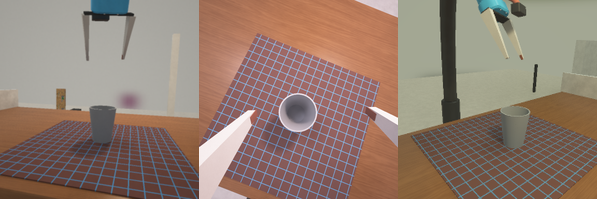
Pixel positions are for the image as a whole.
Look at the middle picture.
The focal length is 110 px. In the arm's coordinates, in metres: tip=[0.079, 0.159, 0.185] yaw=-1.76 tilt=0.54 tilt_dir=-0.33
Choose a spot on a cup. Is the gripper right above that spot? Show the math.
Cup: at (298, 112)
Where the gripper would land: (297, 115)
Gap right in the picture ≈ 0.003 m
Gap up in the picture ≈ 0.008 m
Picture right, in the arm's axes = (cos(yaw), sin(yaw)) = (cos(-1.76), sin(-1.76)) = (-0.188, -0.982)
Picture up, in the arm's axes = (-sin(yaw), cos(yaw)) = (0.982, -0.188)
Move = gap right · picture right + gap up · picture up = 0.003 · (-0.188, -0.982) + 0.008 · (0.982, -0.188) = (0.007, -0.004) m
Goal = tip + move = (0.079, 0.159) + (0.007, -0.004) = (0.086, 0.155) m
Distance to move = √(0.007² + (-0.004)²) = 0.008 m
Lined up (within 0.02 m)? 0.008 < 0.02, so yes
